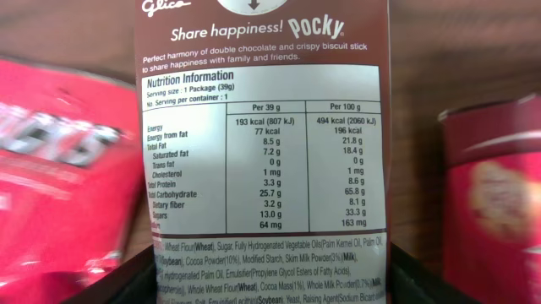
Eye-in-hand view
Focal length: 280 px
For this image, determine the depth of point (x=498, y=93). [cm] 12.0 cm
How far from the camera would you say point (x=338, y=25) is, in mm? 69 mm
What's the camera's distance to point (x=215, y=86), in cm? 7.0 cm
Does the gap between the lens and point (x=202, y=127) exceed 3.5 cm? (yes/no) yes
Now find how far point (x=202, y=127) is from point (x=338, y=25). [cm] 4.3 cm
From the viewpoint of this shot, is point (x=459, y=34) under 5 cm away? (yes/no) no
